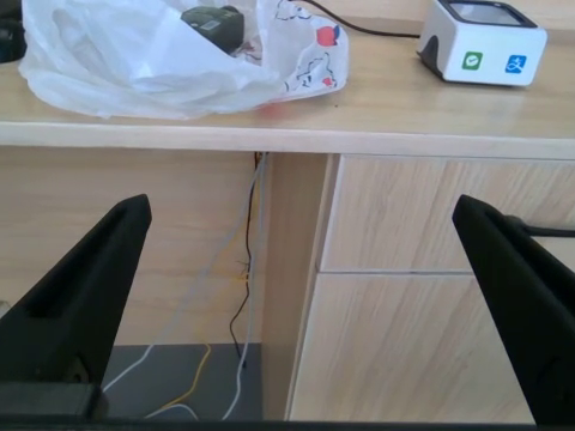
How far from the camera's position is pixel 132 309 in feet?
3.389

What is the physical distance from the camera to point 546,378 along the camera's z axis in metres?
0.086

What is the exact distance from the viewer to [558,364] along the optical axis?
82 millimetres

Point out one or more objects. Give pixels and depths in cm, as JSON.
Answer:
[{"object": "drawer fronts", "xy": [434, 216], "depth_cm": 37.1}]

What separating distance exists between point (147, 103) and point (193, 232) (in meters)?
0.633

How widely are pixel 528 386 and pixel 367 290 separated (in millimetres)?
346

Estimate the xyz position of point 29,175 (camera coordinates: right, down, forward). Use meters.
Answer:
(-0.527, -0.082, 0.767)

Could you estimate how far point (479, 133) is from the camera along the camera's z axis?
1.065 ft

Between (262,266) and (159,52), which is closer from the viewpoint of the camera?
(159,52)

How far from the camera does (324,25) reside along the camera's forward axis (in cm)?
37.6

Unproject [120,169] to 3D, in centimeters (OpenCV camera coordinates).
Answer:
(-34.0, -9.3, 77.3)

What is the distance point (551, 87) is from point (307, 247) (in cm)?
31.2

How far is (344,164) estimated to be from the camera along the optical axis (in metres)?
0.329

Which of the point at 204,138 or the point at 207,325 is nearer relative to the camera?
the point at 204,138

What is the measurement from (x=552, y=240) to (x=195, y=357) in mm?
932

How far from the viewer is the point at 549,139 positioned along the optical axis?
0.327 m

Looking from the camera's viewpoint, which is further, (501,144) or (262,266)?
(262,266)

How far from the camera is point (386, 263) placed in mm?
411
